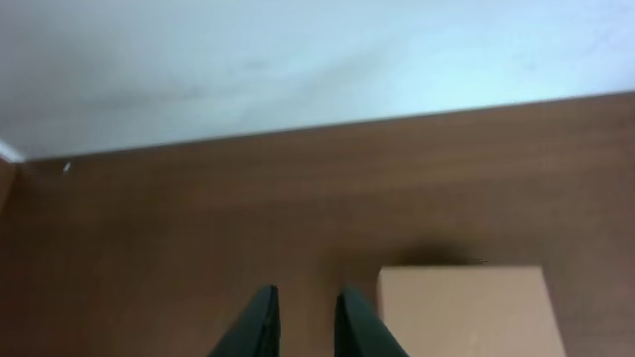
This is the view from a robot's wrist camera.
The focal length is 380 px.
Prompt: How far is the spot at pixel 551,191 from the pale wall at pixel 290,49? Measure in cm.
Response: 48.5 cm.

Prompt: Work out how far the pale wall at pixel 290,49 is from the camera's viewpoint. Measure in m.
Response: 0.568 m.

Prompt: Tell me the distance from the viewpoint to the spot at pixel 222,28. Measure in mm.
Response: 526 mm.

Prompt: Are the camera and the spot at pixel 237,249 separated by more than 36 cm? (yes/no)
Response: Yes.

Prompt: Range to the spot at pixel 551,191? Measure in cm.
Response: 63.1 cm.

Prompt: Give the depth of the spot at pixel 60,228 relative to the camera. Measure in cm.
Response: 67.3 cm.

